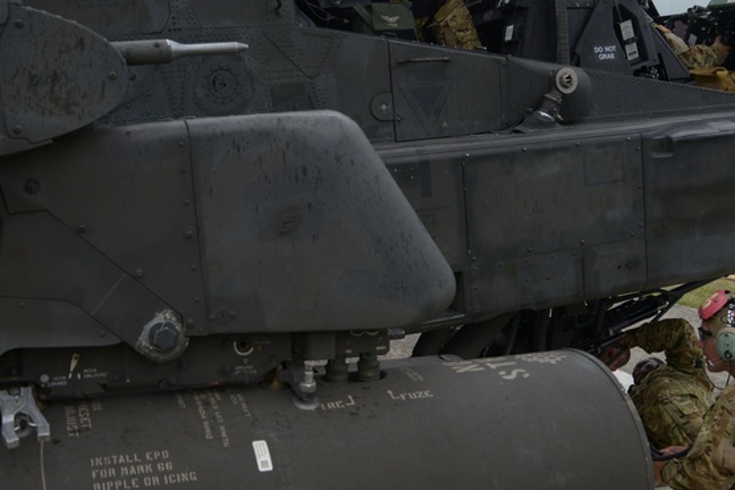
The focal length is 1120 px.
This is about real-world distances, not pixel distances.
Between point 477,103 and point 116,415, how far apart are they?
216 cm

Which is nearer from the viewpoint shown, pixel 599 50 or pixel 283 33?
pixel 283 33

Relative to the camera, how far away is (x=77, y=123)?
9.47 ft

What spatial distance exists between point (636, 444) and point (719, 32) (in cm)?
332

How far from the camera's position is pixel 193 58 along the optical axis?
398 cm

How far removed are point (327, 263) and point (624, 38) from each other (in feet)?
8.85

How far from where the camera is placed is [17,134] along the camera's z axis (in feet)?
9.28

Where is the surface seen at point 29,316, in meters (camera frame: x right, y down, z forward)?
(-0.90, 0.19, 2.99)

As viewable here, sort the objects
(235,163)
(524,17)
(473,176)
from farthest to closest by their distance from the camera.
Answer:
(524,17) → (473,176) → (235,163)

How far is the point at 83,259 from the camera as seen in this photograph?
300 cm

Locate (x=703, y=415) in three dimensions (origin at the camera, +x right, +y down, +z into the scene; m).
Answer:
(1.49, 0.75, 5.04)

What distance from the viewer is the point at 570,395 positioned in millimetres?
3447

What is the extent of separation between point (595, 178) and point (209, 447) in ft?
6.84

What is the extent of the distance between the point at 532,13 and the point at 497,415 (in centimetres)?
228

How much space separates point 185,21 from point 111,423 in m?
1.58

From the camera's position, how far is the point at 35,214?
295 centimetres

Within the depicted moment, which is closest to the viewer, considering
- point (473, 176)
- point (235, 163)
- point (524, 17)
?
point (235, 163)

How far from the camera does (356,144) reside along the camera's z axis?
317 centimetres

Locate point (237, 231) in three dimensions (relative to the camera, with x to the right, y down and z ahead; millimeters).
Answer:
(-359, -37, 3084)

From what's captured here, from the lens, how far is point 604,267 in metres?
4.47

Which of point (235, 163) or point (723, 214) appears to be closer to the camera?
point (235, 163)

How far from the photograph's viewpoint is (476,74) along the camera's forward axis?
4.60 metres

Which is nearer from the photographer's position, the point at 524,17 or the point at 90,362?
the point at 90,362
